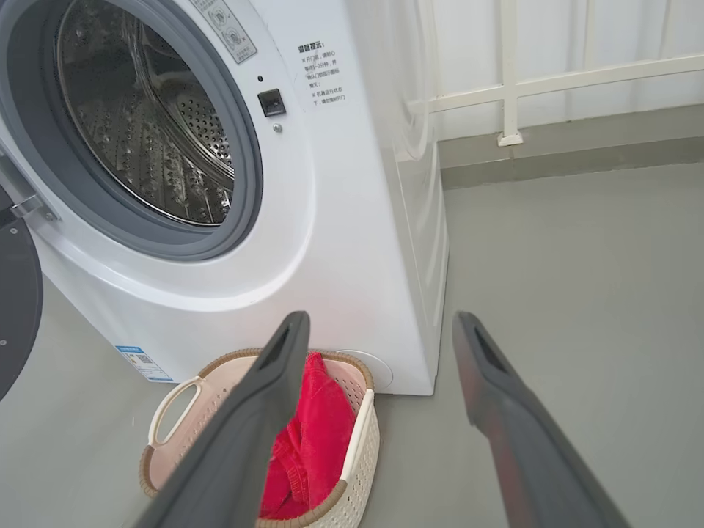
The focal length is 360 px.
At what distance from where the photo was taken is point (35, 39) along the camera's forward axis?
1.474ft

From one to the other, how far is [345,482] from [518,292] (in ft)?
1.84

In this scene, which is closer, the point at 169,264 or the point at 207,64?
the point at 207,64

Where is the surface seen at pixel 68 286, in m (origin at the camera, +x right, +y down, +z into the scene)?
(-0.493, 0.039, 0.634)

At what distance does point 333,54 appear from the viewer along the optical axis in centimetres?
32.2

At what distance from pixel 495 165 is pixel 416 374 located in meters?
0.88

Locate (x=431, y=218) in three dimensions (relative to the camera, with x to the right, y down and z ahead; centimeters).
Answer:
(14.6, -8.3, 66.1)

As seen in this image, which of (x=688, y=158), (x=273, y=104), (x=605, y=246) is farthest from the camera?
(x=688, y=158)

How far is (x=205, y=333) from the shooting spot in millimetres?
617

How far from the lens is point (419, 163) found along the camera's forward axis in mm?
566

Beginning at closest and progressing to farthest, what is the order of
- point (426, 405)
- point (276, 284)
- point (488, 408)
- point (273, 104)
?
1. point (488, 408)
2. point (273, 104)
3. point (276, 284)
4. point (426, 405)

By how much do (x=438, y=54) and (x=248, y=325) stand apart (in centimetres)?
114.4

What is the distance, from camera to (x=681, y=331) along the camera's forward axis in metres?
0.57

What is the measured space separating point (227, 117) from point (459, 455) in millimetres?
545

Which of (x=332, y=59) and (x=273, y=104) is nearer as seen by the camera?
(x=332, y=59)

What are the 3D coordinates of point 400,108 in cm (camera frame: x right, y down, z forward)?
(5.9, -19.2, 45.5)

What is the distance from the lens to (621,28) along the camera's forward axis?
3.484 ft

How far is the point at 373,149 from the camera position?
1.181 feet

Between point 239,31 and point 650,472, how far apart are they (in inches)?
27.62

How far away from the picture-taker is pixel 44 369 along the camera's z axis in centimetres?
101.8

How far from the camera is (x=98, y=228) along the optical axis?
21.87 inches

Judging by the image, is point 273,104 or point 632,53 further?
point 632,53

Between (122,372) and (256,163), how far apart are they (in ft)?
2.54
